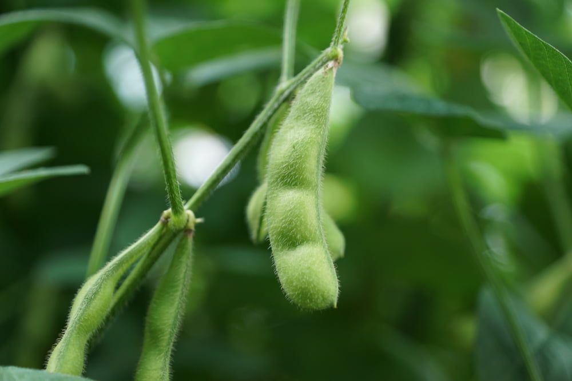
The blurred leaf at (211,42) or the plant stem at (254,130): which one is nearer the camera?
the plant stem
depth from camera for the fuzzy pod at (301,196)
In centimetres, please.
approx. 20.6 centimetres
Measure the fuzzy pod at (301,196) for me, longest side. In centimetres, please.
approx. 4.8 centimetres
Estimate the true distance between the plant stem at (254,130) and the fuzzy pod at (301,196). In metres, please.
approx. 0.021 metres
